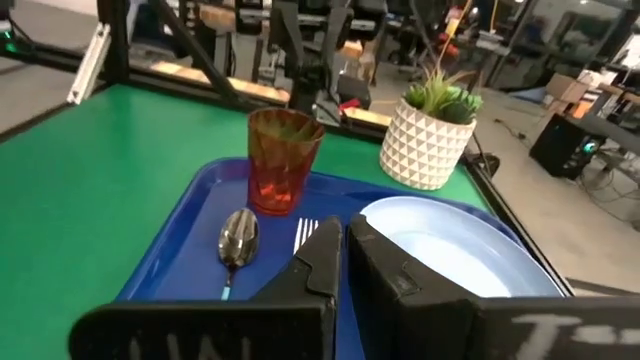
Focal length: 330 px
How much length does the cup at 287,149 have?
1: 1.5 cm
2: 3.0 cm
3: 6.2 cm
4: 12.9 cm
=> 4
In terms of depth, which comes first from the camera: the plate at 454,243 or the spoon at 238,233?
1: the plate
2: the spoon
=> 2
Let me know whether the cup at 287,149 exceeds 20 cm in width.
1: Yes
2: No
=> 2
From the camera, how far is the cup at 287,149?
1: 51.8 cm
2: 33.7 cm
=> 2
